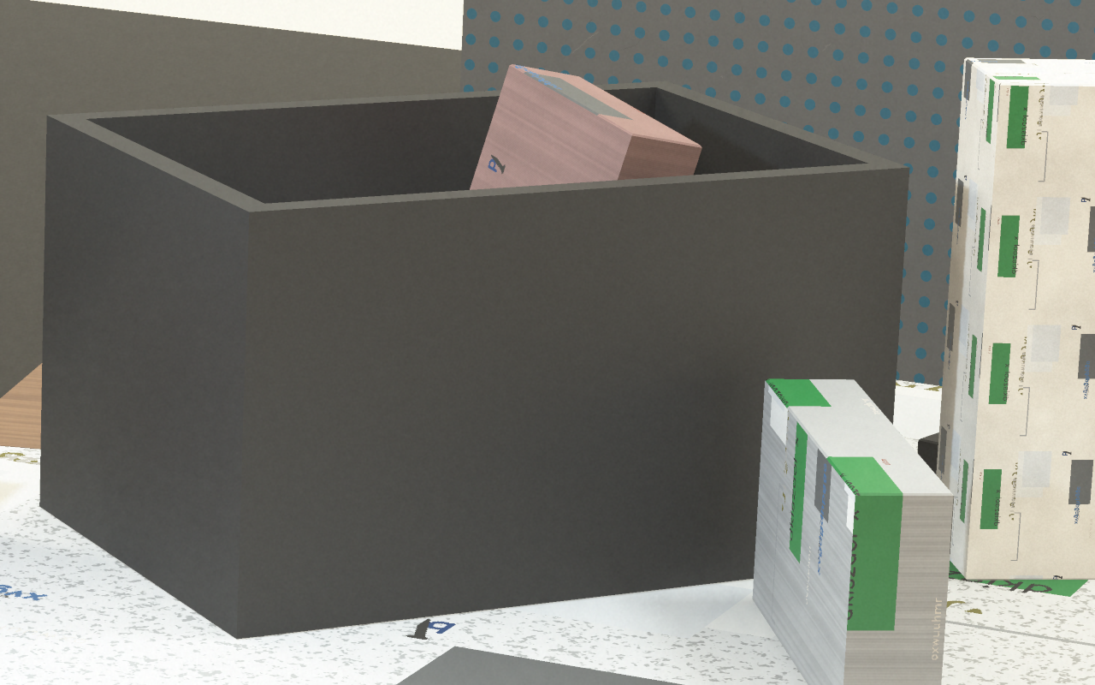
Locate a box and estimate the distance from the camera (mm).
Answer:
(849,539), 1657 mm

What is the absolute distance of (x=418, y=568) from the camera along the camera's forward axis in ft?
5.857

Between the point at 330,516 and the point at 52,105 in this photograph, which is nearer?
the point at 330,516

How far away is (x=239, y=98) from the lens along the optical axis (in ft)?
21.343

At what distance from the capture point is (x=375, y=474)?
176.6 cm

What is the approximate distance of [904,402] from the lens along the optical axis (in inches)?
85.36

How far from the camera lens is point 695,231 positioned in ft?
5.944

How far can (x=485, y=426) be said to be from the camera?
5.857 ft

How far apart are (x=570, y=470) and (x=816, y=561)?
0.137 metres

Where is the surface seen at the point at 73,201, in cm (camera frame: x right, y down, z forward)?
(-19.7, -5.8, 186.4)

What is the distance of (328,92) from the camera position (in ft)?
21.596

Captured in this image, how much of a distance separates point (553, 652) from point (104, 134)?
290 mm

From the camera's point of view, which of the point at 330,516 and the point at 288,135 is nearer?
the point at 330,516

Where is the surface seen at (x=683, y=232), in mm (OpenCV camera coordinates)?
(55, -44, 1809)

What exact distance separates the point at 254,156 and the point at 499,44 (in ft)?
2.191

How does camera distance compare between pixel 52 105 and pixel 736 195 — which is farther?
pixel 52 105

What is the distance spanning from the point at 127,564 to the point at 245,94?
4721 mm

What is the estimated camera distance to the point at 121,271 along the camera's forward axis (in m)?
1.825
